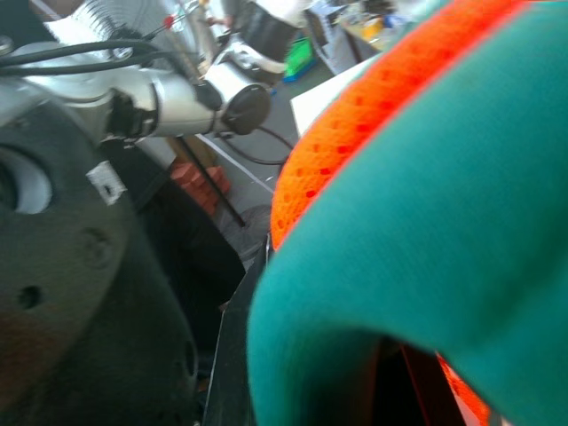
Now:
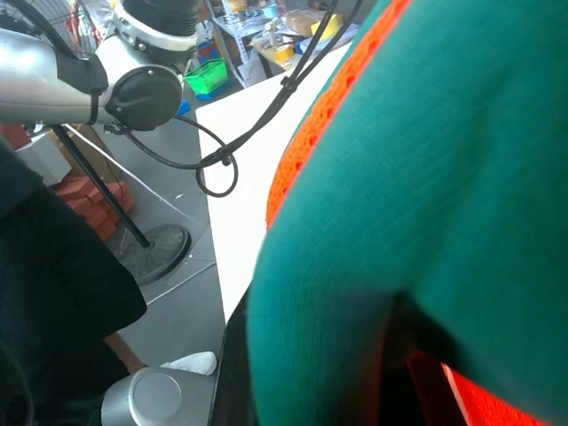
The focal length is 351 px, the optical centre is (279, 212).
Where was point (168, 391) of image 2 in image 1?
hidden
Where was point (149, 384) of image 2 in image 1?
hidden
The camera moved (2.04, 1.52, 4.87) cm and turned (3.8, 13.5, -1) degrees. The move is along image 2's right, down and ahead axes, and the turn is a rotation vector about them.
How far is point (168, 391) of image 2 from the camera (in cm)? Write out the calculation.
Match in image 1: hidden, so can't triangulate
Depth ~ 36.7 cm
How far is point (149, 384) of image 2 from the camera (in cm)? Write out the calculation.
Match in image 1: hidden, so can't triangulate
Depth ~ 35.9 cm
